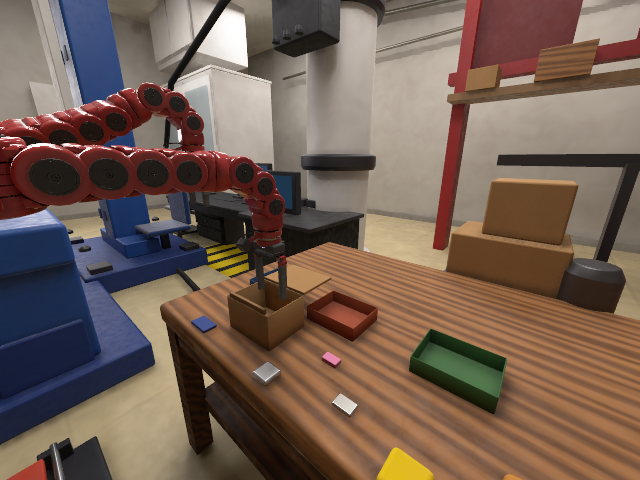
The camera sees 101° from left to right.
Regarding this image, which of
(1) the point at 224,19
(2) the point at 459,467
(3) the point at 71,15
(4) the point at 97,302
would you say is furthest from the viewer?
(1) the point at 224,19

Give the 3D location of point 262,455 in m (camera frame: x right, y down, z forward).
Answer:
(-0.209, 0.784, 0.954)

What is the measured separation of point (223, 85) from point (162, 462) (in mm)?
5473

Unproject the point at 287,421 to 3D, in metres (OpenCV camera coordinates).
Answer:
(-0.073, 0.406, 0.587)

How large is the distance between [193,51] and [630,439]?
437.7 cm

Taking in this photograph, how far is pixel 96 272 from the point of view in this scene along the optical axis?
2573 millimetres

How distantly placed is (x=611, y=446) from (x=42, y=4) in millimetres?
4485

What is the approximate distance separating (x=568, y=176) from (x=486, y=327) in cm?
499.5

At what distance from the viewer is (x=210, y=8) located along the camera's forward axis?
5.146 metres

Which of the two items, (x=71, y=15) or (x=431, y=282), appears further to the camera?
(x=71, y=15)

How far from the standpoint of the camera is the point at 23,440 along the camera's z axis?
4.179 feet

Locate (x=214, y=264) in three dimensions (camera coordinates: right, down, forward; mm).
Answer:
(-1360, 316, 3380)

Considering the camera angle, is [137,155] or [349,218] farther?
[349,218]

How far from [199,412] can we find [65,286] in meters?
0.995

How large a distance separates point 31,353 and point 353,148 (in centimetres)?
265.7

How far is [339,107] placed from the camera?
97.57 inches

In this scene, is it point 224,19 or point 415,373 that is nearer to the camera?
point 415,373

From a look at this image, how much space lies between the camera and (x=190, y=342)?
887mm

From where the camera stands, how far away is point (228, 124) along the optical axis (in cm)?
510.4

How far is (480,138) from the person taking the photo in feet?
16.076

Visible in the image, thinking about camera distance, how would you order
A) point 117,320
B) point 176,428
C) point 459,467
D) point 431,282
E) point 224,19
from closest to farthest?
point 459,467 < point 431,282 < point 176,428 < point 117,320 < point 224,19

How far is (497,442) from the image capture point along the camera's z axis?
1.757 ft

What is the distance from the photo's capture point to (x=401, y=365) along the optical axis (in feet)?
2.410
